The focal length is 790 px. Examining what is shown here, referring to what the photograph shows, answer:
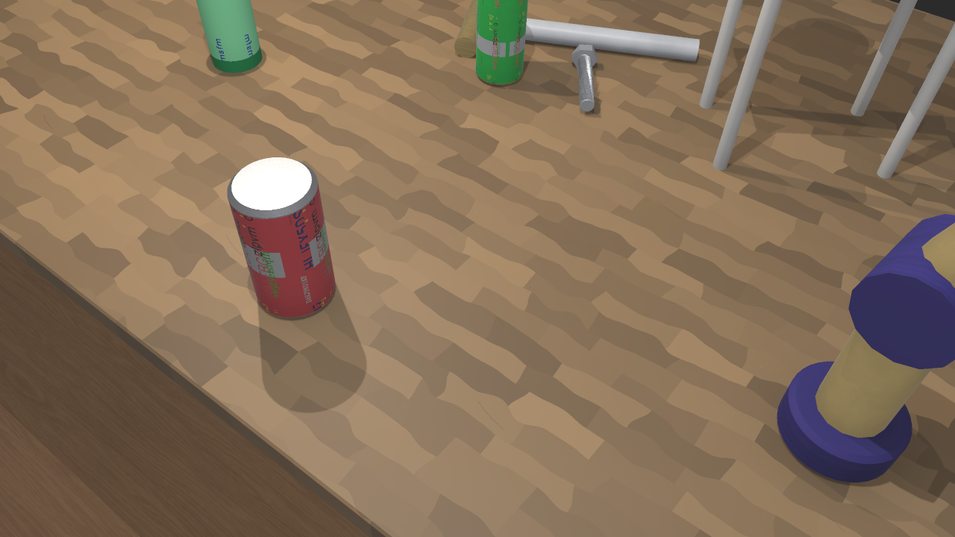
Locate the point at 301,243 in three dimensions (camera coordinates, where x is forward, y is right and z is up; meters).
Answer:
(0.588, -0.131, 0.019)

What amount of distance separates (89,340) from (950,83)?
1.53 m

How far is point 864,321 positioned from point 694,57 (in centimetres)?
50.9

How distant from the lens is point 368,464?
561 mm

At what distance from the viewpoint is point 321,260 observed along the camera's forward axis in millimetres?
619

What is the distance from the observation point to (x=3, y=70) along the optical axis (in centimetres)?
87.4

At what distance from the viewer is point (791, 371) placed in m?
0.62

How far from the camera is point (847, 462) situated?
1.763 ft

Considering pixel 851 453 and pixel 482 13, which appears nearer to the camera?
pixel 851 453

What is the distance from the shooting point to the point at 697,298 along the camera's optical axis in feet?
2.20

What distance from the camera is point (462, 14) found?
3.190 feet

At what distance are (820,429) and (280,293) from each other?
0.41 meters

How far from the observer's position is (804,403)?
56.2cm

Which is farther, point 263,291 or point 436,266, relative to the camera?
point 436,266

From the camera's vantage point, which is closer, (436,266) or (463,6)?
(436,266)

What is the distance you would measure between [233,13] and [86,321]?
102.5cm

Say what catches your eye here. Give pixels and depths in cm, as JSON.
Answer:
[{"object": "can", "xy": [283, 236], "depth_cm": 57.4}, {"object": "hammer", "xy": [586, 37], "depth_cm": 90.9}]

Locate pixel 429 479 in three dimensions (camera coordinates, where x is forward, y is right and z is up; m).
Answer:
(0.554, -0.034, -0.149)
